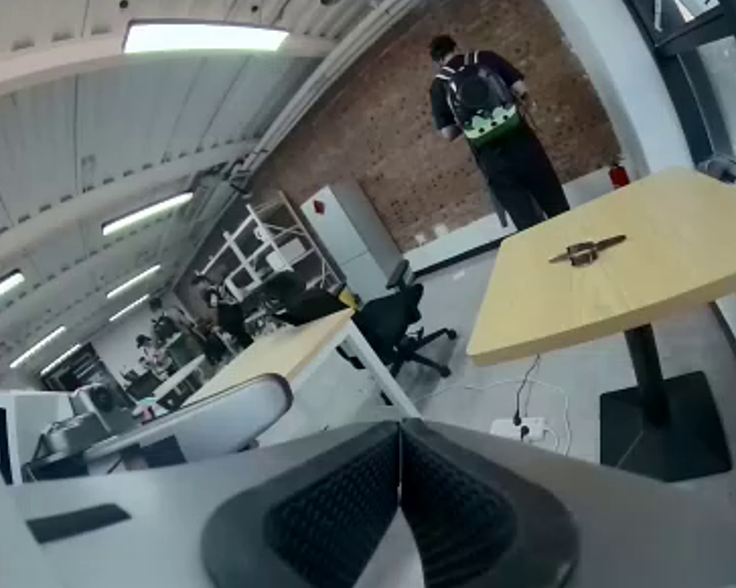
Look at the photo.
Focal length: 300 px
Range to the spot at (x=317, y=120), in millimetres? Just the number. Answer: 3422
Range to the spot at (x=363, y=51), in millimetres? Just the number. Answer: 2681
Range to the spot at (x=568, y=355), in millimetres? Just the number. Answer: 1290
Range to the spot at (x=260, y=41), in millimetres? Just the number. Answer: 1764
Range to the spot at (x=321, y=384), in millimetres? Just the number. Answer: 2749
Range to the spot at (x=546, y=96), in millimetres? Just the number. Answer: 2130
